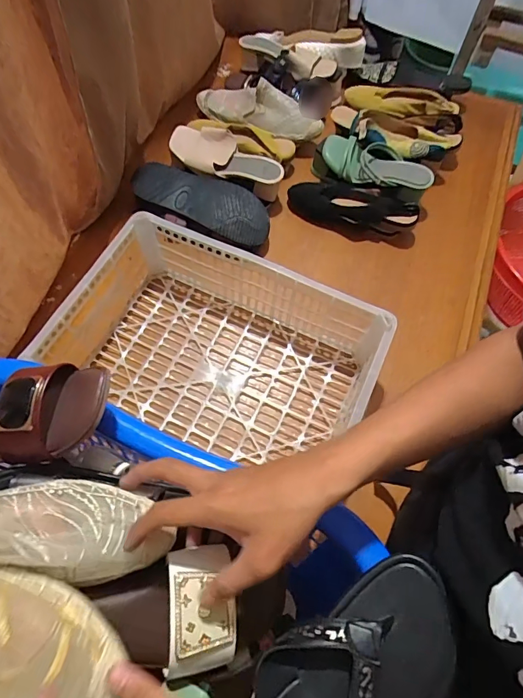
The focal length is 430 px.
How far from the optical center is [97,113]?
63.9 centimetres

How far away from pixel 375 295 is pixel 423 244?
0.144 metres

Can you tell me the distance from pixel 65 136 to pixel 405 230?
60.1 centimetres

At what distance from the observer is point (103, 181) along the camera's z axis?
0.731 metres

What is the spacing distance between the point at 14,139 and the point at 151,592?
543 millimetres

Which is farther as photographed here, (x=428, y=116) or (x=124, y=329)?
(x=428, y=116)

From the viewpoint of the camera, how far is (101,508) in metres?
0.368

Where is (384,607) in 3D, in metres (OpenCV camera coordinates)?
(0.106, 0.224, 0.368)

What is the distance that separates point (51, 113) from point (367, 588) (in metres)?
0.695

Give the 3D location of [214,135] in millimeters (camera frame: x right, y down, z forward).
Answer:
(-90, -407, 811)

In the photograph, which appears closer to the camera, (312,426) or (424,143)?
(312,426)

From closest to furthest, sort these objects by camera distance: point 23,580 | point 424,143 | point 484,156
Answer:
point 23,580
point 424,143
point 484,156

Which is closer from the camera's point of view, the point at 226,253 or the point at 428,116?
the point at 226,253

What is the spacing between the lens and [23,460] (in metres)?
0.402

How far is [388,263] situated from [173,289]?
16.34 inches

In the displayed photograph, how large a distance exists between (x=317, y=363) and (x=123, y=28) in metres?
0.590

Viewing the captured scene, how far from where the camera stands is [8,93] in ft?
1.622

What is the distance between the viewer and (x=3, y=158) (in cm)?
54.1

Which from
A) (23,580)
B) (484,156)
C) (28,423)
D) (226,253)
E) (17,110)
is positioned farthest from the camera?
(484,156)

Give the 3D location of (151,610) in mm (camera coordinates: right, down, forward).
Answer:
(-95, 225, 366)

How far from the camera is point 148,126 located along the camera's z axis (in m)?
0.869

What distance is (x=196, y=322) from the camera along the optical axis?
74.3cm

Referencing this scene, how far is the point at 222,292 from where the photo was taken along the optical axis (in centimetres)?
75.4
